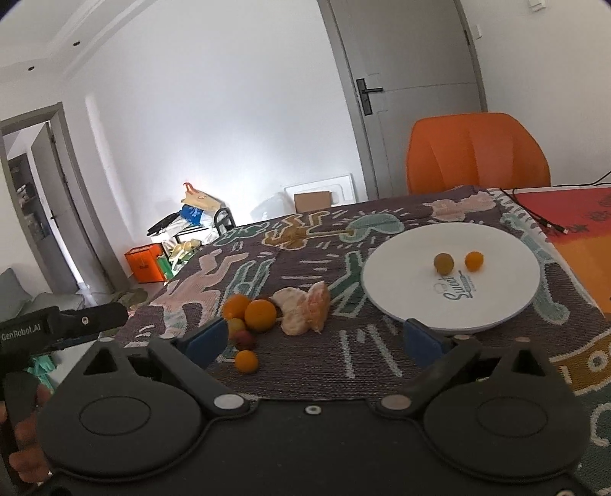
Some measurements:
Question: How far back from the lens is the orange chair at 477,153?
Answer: 74.3 cm

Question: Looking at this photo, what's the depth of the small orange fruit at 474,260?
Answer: 30.9 cm

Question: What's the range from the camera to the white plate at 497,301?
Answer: 24.7 cm

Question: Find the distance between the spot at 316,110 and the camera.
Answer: 163.4 cm

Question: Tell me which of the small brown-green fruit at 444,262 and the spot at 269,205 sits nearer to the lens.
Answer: the small brown-green fruit at 444,262

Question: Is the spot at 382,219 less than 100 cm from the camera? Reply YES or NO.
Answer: YES

